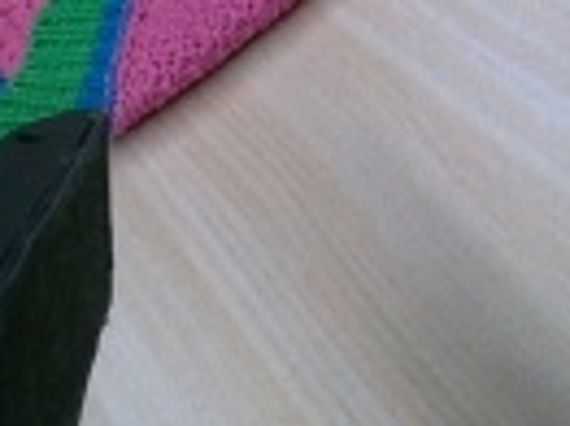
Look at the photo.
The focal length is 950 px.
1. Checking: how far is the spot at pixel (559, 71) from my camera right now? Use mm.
~169 mm
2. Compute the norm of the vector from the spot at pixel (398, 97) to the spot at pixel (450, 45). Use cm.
~1.5 cm
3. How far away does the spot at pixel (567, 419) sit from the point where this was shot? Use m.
~0.146 m
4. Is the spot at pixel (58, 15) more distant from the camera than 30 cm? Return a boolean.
false
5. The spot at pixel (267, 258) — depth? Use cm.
~17.4 cm
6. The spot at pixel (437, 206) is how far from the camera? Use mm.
~167 mm
